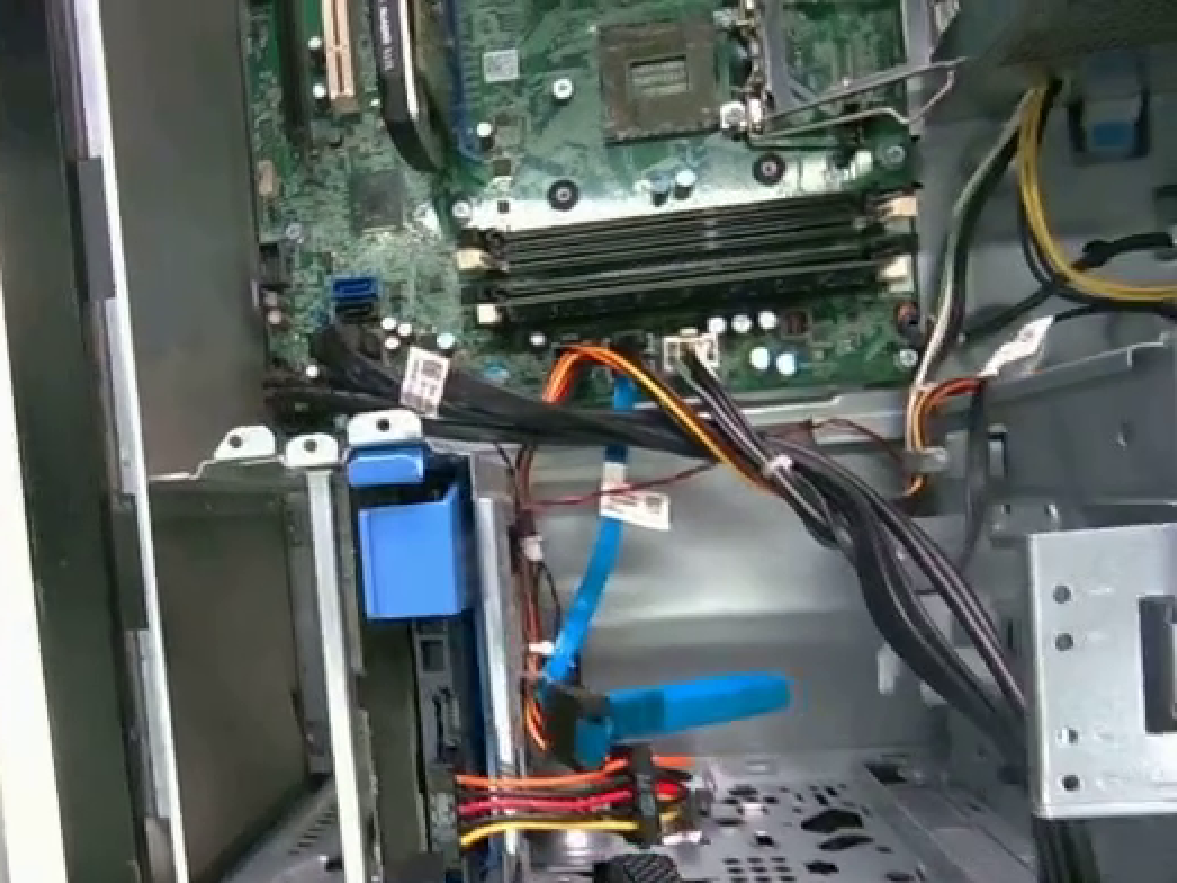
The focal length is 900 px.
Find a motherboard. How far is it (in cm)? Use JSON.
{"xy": [660, 136], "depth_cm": 33.2}
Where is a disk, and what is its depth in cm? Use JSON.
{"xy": [415, 566], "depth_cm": 21.0}
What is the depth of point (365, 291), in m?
0.345
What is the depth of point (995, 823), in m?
0.287
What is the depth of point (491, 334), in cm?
34.5
